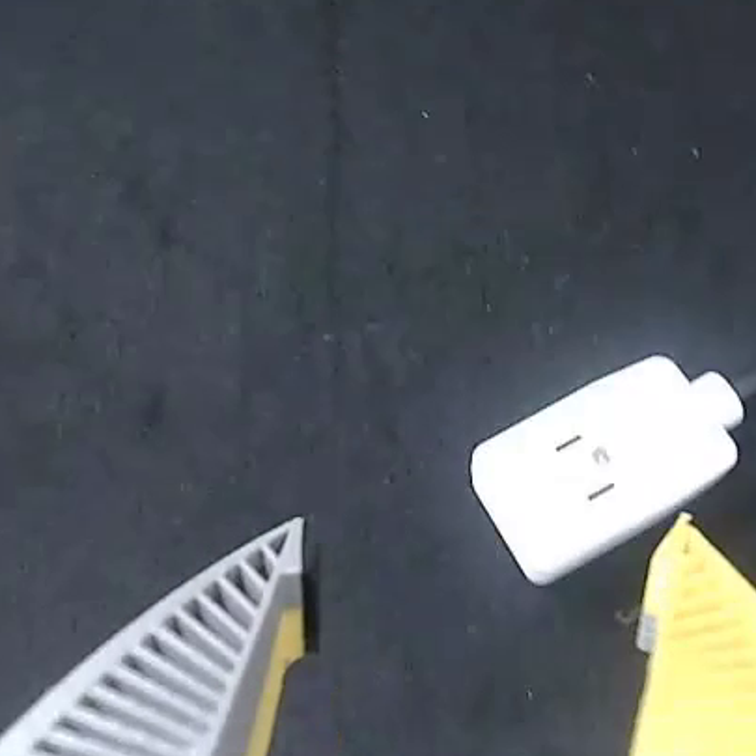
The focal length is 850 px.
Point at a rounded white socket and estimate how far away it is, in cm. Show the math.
Position in the image: (600, 465)
Edges: (496, 524), (735, 389)
Apparent span = √((735 − 496)² + (524 − 389)²) = 274 px
Actual span ≈ 5.8 cm
Distance = focal length × actual span / apparent span = 850 × 5.8 / 274 = 18.0 cm
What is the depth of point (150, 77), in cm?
26.6
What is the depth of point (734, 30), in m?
0.216
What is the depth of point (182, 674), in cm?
9.5
